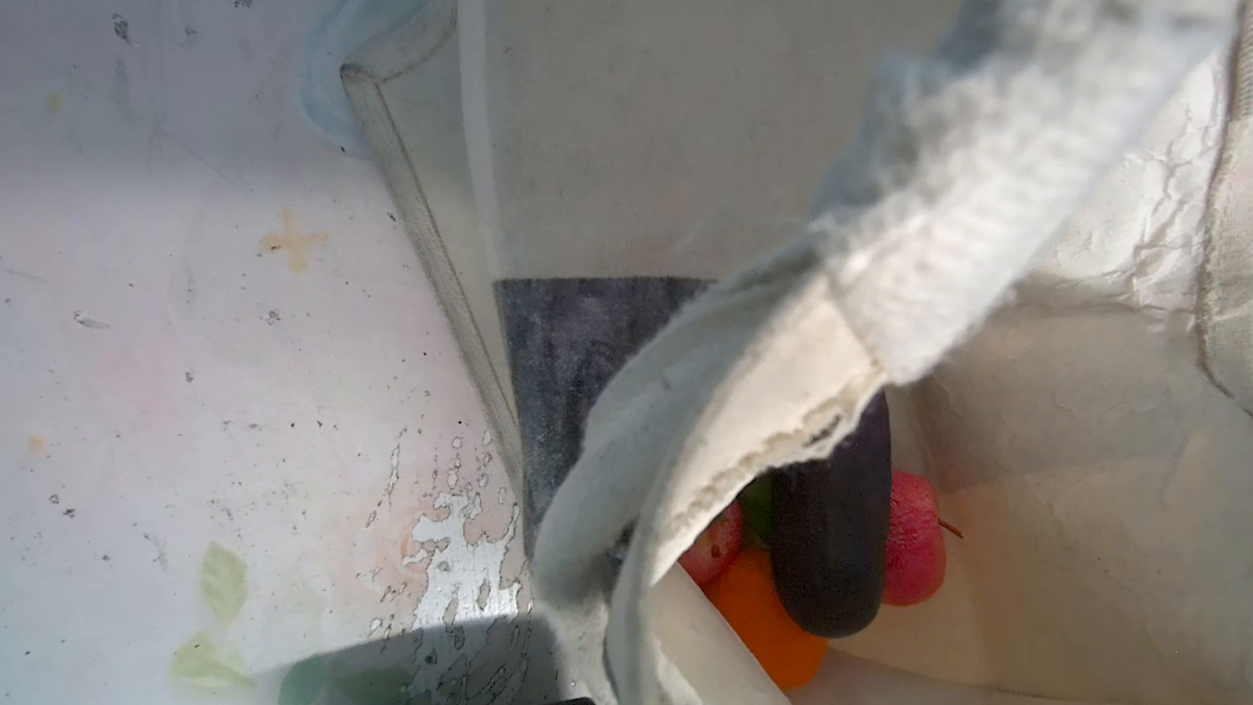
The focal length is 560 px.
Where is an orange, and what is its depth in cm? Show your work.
Pixel: (743, 594)
Edge pixels: (730, 566), (815, 674)
Span in the image = √((815 − 730)² + (674 − 566)²) = 137 px
Actual span ≈ 6.3 cm
Depth = focal length × actual span ÷ span in the image = 560 × 6.3 ÷ 137 = 25.8 cm
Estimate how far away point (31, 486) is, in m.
0.210
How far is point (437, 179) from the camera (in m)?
0.252
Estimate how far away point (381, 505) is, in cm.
25.6
